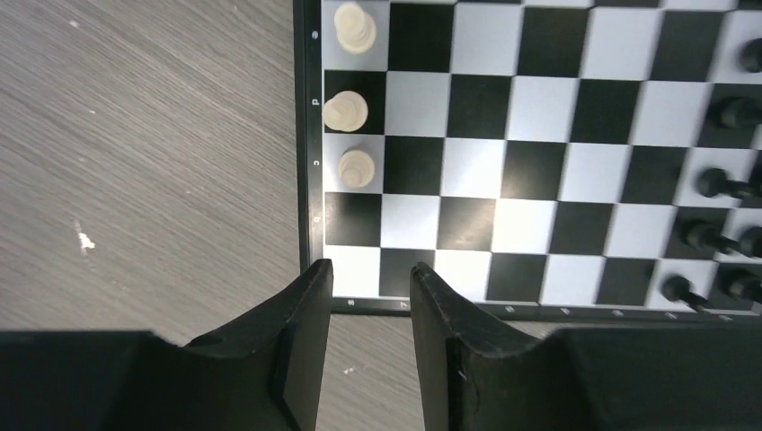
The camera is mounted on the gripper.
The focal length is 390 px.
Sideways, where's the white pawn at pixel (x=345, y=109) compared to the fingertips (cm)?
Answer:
1.2 left
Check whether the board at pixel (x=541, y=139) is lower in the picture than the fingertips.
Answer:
Nope.
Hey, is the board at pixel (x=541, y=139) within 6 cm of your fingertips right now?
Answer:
Nope.
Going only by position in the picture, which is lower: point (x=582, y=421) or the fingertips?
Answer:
Point (x=582, y=421).
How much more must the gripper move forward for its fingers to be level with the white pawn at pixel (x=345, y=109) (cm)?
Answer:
8.4
